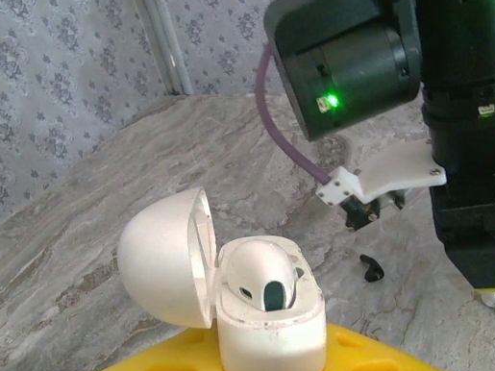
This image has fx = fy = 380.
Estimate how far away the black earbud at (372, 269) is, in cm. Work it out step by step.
Physical size ≈ 2.2 cm
Opposite edges: (369, 256), (375, 281)
Apparent size = √((375 - 369)² + (281 - 256)²) = 26 px
Distance from the camera = focal length · physical size / apparent size = 380 · 2.2 / 26 = 32.2 cm
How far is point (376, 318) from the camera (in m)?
0.29
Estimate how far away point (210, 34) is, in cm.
74.0
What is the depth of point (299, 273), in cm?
7.4
